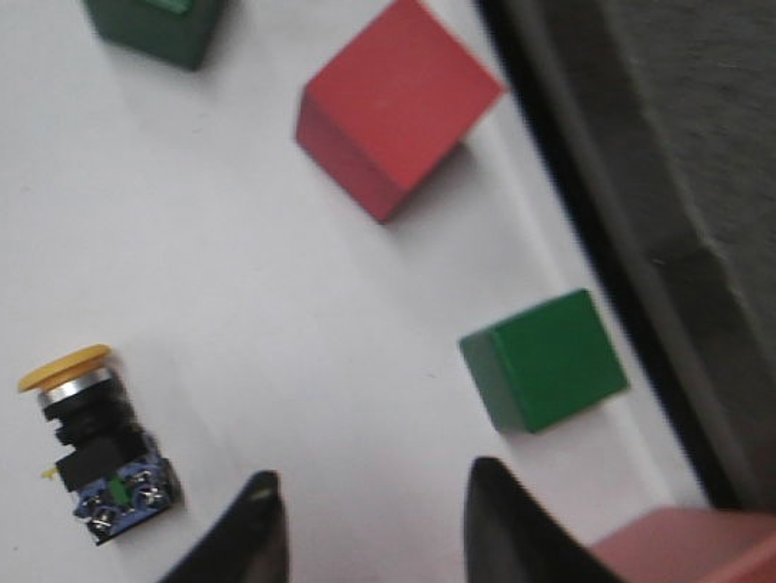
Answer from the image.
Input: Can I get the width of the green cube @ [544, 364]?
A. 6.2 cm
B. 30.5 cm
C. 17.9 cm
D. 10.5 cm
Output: A
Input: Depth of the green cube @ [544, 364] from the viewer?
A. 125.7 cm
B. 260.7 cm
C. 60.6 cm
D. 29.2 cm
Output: D
